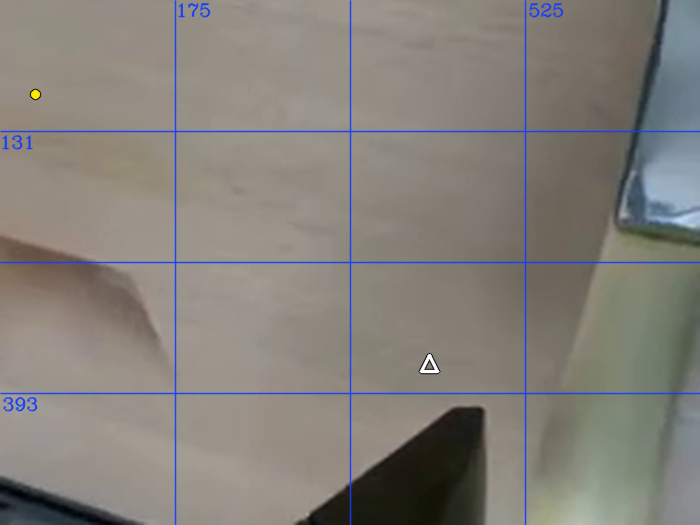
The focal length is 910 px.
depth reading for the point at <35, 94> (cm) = 10.8
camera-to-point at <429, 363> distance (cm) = 10.7
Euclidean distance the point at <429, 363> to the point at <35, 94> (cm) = 5.3
